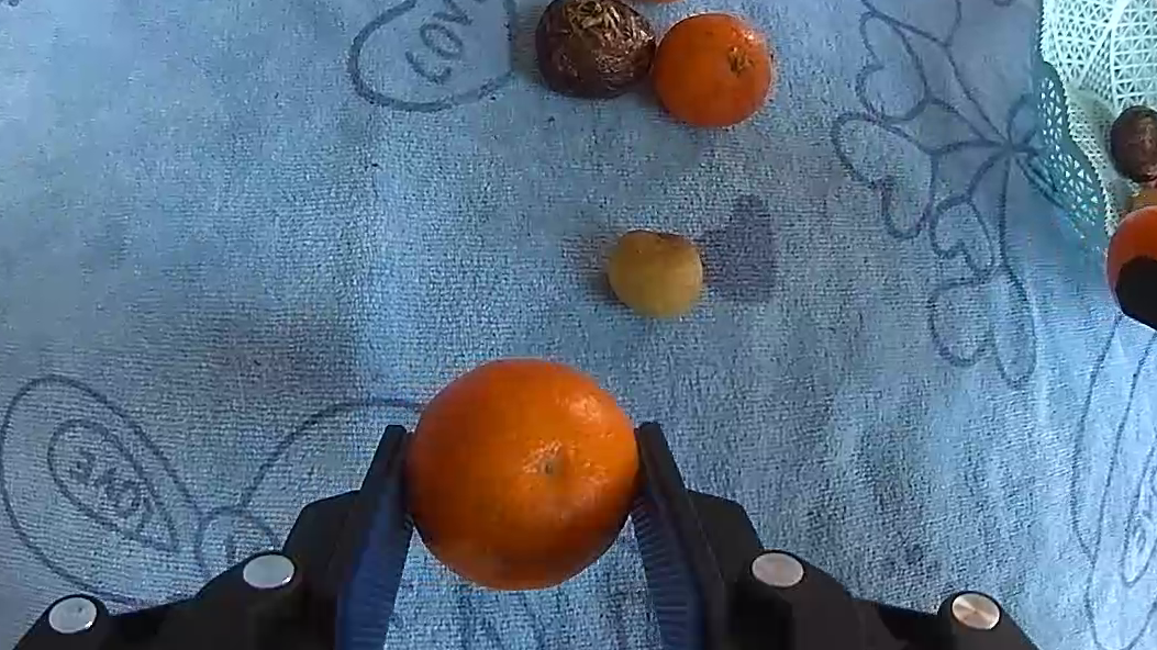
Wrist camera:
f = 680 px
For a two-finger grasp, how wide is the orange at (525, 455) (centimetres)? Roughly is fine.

The orange at (525, 455): about 4 centimetres.

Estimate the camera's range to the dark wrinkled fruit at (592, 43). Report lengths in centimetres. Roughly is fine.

Depth: 21 centimetres.

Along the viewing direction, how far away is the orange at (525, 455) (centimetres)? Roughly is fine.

Around 10 centimetres.

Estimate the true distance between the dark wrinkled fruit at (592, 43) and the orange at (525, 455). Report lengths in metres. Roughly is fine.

approx 0.15 metres

